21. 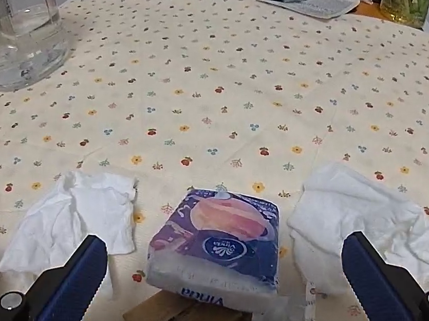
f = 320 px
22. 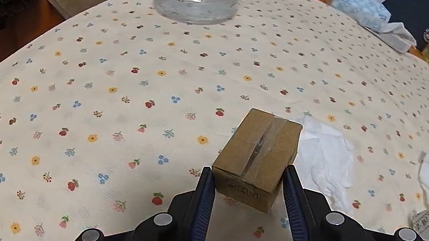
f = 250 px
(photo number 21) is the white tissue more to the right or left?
left
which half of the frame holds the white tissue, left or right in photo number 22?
right
